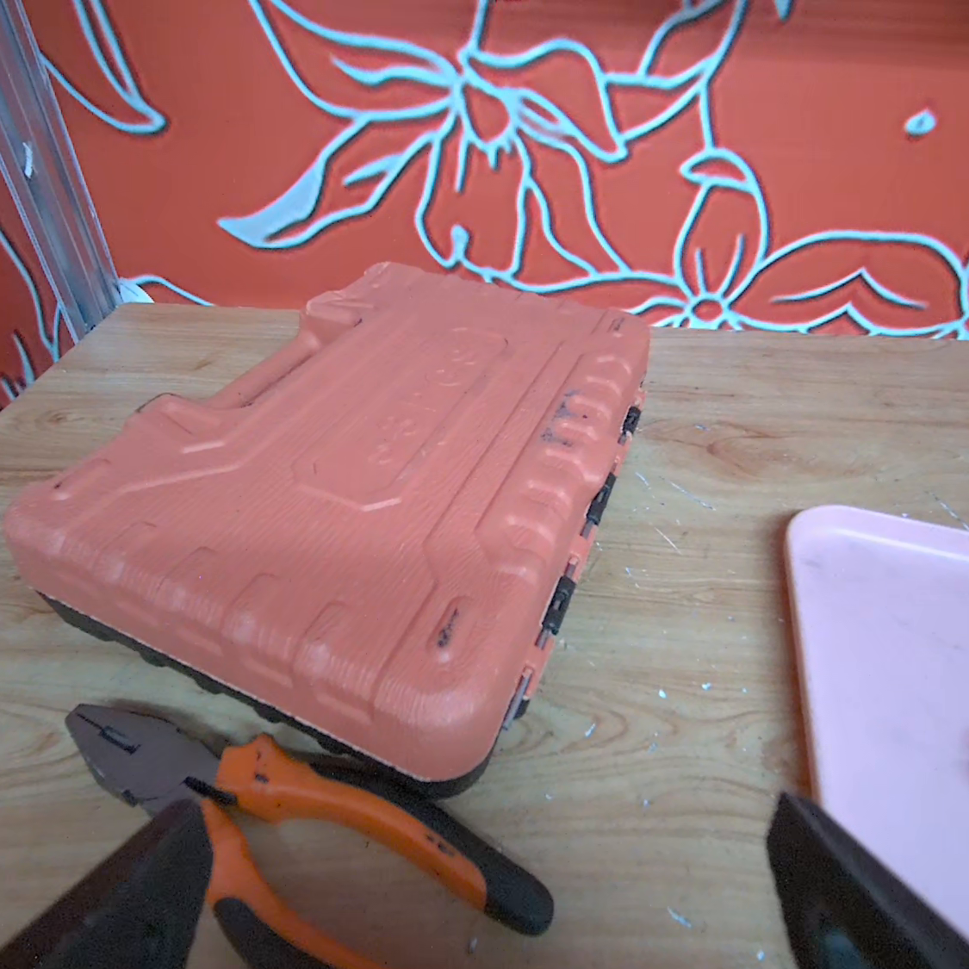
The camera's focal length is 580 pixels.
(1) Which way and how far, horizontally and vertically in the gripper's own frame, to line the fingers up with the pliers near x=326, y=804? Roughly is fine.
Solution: 5 centimeters to the left / 7 centimeters down
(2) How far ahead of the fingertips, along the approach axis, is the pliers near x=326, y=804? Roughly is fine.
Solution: 6 centimeters
